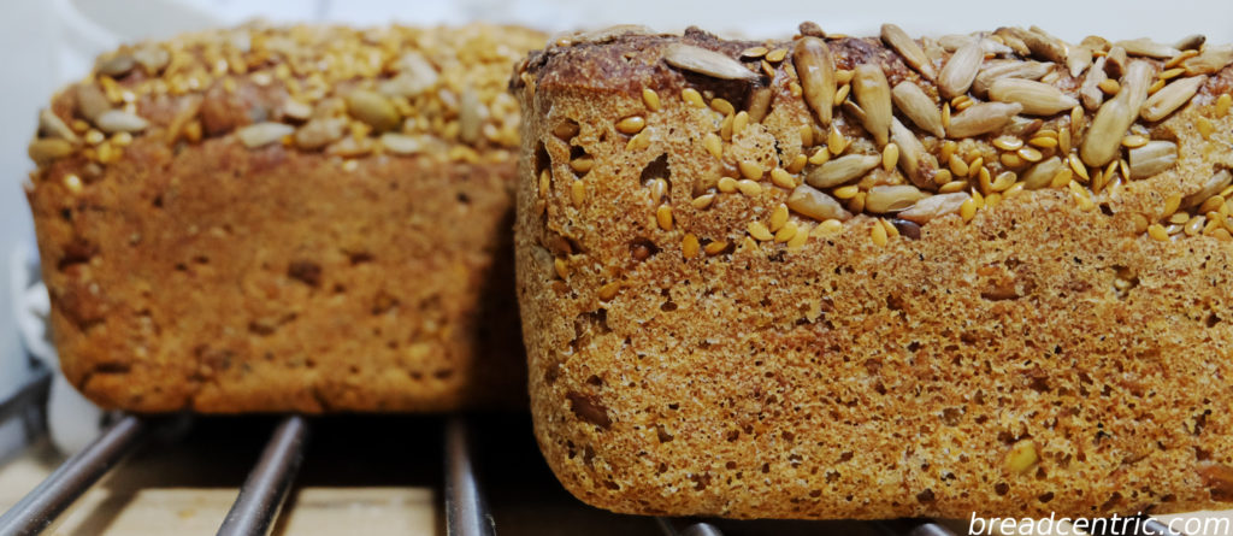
How far does the camera sit from the loaf of bread at (287,222)?
=> Along the camera's viewing axis, the loaf of bread at (287,222) is 15.8 cm out.
What is the depth value of the sunflower seed at (1116,116)?
=> Relative to the camera, the sunflower seed at (1116,116) sits at a depth of 11.3 cm.
How far is the spot at (1179,233) to the sunflower seed at (1116,116)?
=> The Euclidean distance from the spot at (1179,233) to the sunflower seed at (1116,116) measures 1.7 cm.
Tell me the distance between the camera and the spot at (912,81).
=> The estimated depth of the spot at (912,81) from the camera is 11.3 cm.
How far from the camera would you say the spot at (1179,233) is?
=> The camera is separated from the spot at (1179,233) by 11.8 cm.
